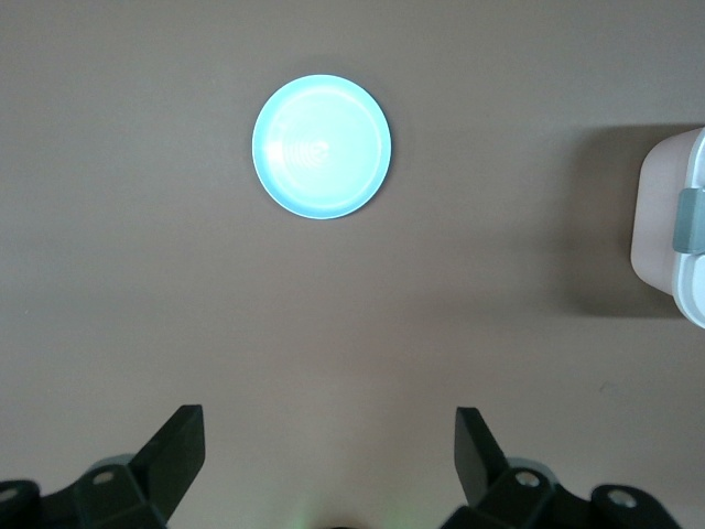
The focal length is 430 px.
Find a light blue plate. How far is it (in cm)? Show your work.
Pixel: (322, 148)
Edge pixels: (321, 75), (321, 218)
Apparent size = 218 - 75 = 143 px
True size ≈ 18.6 cm
Depth = focal length * true size / apparent size = 430 * 18.6 / 143 = 55.9 cm
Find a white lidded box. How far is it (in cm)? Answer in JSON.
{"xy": [674, 220], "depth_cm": 46.0}
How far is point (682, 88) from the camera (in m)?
0.538
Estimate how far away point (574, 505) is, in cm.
10.2
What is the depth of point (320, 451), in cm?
66.9
